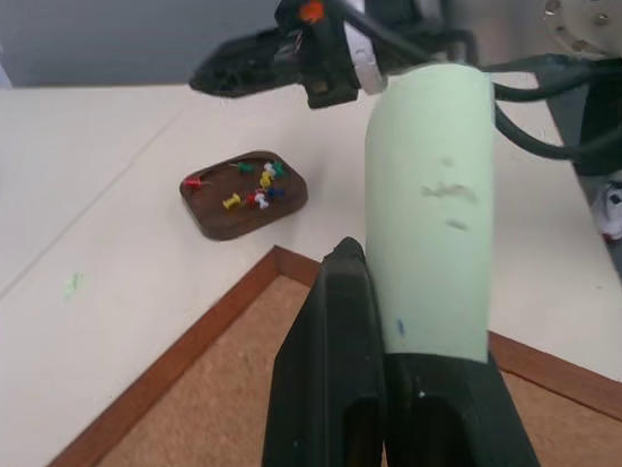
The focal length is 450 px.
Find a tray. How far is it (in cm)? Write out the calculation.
Position in the image: (245, 193)
Edges: (191, 214), (296, 172)
Size in pixels = √((296 − 191)² + (214 − 172)²) = 113 px
True size ≈ 8.7 cm
Distance from the camera = focal length × true size ÷ size in pixels = 450 × 8.7 ÷ 113 = 34.6 cm
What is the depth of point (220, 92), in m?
0.257
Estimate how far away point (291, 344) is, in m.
0.065
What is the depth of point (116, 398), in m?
0.215
